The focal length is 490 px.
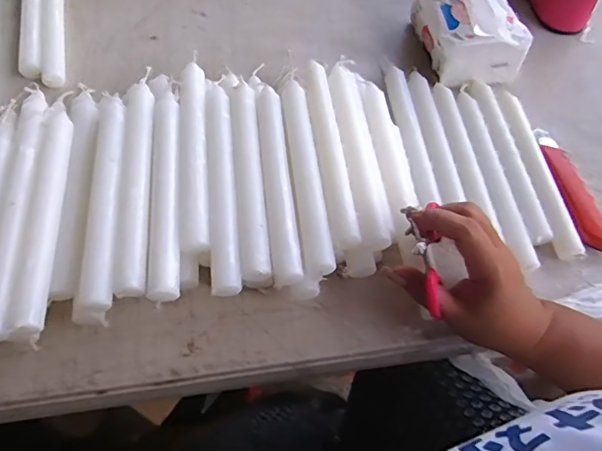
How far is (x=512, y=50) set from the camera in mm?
506

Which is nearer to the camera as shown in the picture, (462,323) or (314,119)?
(462,323)

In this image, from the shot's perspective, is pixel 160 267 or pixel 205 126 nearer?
pixel 160 267

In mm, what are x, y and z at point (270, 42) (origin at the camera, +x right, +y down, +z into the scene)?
(-36, -215, 565)

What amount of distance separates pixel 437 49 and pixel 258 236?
0.300 metres

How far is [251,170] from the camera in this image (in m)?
0.409

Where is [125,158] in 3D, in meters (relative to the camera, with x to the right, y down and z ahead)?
(-0.144, -0.056, 0.405)

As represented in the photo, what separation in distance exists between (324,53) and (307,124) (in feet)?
0.601

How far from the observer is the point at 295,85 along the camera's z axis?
1.497 feet

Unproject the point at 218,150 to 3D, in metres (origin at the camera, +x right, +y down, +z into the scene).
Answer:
(-0.070, -0.065, 0.419)

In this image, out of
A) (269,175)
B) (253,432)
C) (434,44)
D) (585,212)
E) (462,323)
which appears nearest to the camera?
(462,323)

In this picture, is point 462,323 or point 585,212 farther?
point 585,212

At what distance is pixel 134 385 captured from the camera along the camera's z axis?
15.20 inches

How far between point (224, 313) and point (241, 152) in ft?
0.441

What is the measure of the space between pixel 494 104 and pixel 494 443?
1.154 ft

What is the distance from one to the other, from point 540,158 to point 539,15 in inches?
10.05

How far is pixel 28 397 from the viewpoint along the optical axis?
0.376 metres

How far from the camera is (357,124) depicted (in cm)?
45.3

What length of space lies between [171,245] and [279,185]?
0.097 metres

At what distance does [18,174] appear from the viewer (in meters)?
0.395

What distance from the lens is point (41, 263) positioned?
0.365 meters

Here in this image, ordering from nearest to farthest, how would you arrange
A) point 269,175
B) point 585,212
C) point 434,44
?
point 269,175
point 585,212
point 434,44

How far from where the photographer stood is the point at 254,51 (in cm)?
56.0
